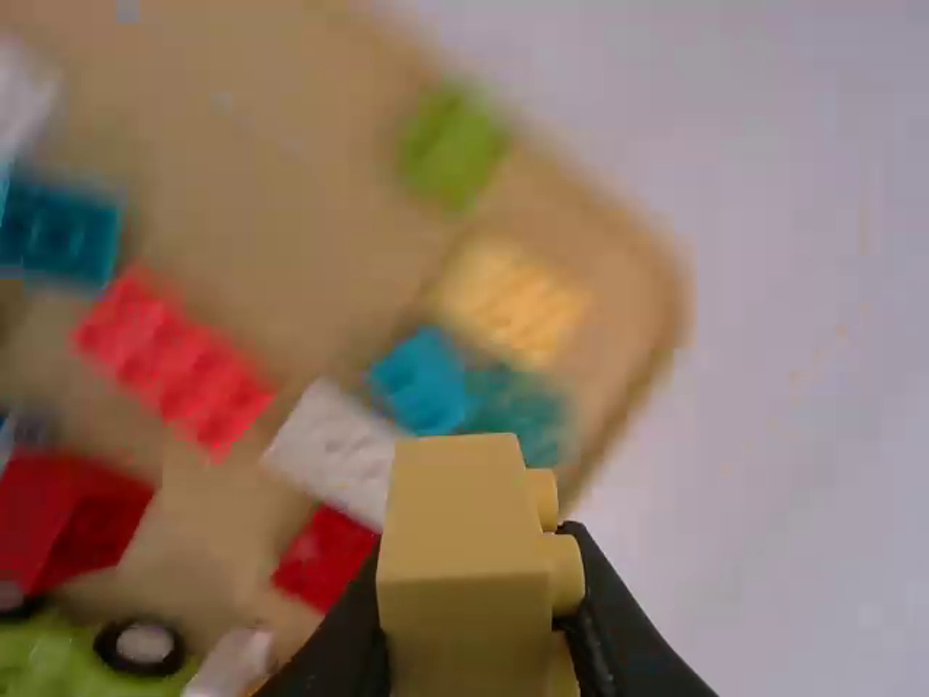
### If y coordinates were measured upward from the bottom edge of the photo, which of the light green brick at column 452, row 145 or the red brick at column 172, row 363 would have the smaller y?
the red brick

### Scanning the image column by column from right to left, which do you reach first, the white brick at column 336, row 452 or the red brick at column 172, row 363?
the white brick

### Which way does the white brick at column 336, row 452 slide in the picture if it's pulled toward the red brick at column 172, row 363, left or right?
left

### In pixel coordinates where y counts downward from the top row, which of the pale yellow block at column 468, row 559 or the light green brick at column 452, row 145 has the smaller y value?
the light green brick

